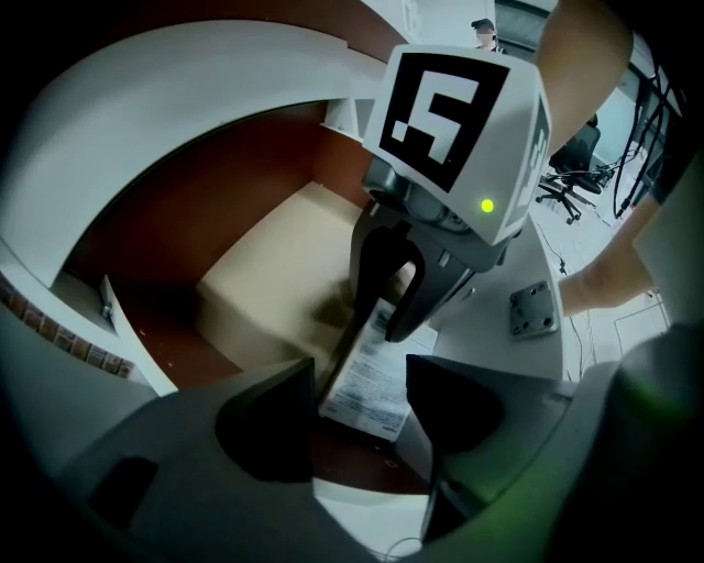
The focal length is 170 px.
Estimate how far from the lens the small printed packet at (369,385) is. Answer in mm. about 151 millimetres
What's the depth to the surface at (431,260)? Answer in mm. about 117 millimetres
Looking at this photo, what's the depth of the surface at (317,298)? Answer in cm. about 19.2 centimetres
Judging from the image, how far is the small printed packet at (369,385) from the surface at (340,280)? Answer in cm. about 12.5 centimetres
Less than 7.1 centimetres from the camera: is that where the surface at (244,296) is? no
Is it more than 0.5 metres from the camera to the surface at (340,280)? no
